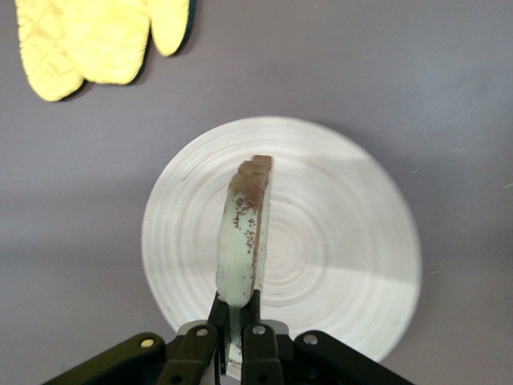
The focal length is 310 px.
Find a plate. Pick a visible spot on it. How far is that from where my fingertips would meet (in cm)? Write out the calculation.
Where the fingertips would meet: at (237, 306), depth ≈ 16.4 cm
Plate: at (342, 265), depth ≈ 33.1 cm
Ahead = object depth - fingertip depth = 33.1 - 16.4 = 16.7 cm
Right of the fingertips ≈ 10.1 cm
Down from the fingertips ≈ 1.6 cm
Straight-line distance = sqrt(ahead^2 + right^2 + down^2) = sqrt(16.7^2 + 10.1^2 + 1.6^2) = 19.6 cm
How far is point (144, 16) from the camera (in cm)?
35.7
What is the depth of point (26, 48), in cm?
40.5
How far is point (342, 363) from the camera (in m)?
0.10
